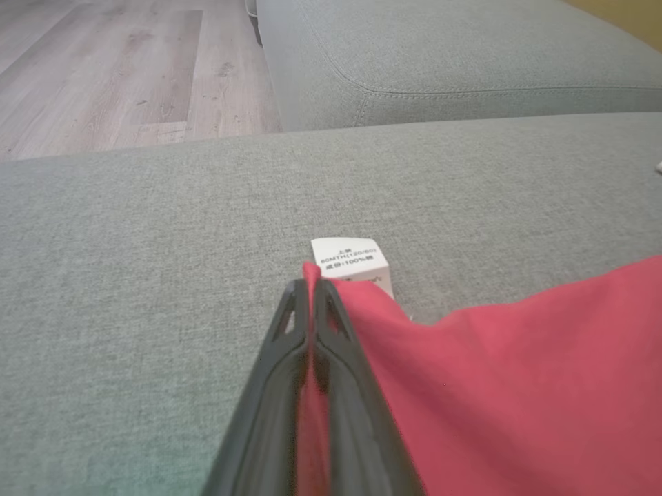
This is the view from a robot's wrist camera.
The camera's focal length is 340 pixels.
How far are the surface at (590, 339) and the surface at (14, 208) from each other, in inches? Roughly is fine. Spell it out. Eleven inches
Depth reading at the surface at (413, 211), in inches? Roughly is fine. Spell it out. Seven inches
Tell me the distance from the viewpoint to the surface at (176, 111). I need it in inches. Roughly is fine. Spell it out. Thirty-nine inches
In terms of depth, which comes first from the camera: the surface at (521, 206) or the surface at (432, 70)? The surface at (521, 206)
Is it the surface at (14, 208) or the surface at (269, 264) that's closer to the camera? The surface at (269, 264)
